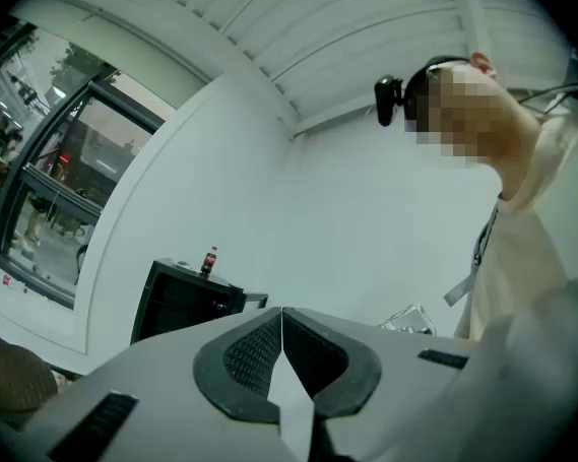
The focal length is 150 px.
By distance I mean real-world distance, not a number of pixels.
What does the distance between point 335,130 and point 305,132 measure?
397mm

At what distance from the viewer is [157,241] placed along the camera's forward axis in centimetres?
68.6

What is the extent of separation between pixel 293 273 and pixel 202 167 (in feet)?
2.99

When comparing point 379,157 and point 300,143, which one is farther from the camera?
point 300,143

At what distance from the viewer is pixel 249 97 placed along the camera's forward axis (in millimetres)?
1149

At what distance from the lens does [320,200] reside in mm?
1062

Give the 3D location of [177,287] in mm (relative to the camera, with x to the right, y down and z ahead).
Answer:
(-509, 260, 573)

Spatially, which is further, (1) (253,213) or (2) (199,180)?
(1) (253,213)

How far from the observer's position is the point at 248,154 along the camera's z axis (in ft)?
3.84

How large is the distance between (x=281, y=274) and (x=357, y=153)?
1.05 meters

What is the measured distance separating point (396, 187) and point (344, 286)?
25.49 inches

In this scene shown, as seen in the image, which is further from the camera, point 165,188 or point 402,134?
point 402,134

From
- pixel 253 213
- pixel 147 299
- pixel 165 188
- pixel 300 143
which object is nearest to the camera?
pixel 147 299

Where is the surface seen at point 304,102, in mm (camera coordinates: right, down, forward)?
(184, -1411, 1396)

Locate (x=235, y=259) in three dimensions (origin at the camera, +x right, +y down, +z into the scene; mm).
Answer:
(-395, 210, 1072)

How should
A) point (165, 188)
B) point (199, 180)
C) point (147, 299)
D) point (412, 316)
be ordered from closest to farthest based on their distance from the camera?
1. point (412, 316)
2. point (147, 299)
3. point (165, 188)
4. point (199, 180)

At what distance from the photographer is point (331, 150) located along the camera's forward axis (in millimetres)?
1234

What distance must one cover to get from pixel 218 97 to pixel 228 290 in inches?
54.85

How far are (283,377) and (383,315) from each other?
59.0cm

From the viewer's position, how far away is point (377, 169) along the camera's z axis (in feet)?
3.01

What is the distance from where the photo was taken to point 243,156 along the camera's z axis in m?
1.13

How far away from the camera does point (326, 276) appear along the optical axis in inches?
31.47

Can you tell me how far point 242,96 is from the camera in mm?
1091
